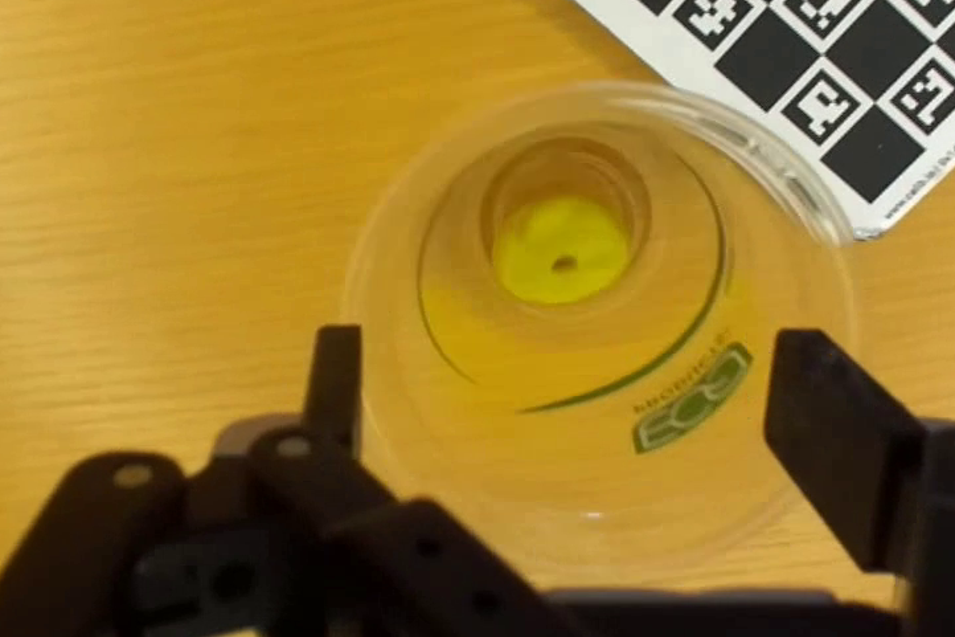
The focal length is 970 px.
depth from camera for the small round yellow disc at x=561, y=245
about 284mm

Before I do anything, I need to know how wide the small round yellow disc at x=561, y=245 is.
about 40mm

